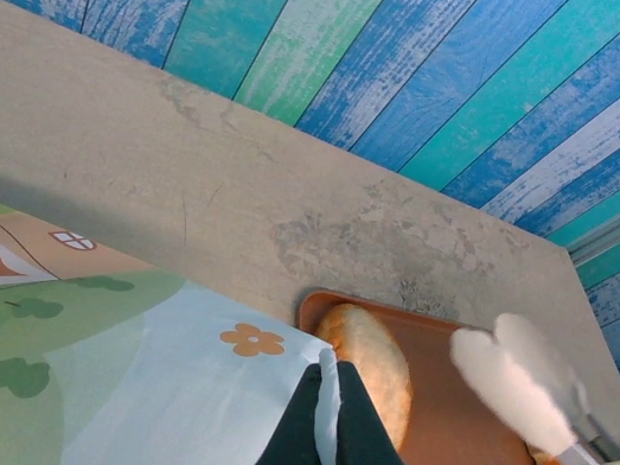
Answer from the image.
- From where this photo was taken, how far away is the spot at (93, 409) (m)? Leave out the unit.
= 0.240
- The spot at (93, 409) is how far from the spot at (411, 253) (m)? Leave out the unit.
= 0.459
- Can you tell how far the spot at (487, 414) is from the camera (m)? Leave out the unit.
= 0.524
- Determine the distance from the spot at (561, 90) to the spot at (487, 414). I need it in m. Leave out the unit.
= 0.446
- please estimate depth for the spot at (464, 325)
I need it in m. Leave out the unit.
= 0.590
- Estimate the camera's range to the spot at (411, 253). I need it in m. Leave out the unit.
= 0.620
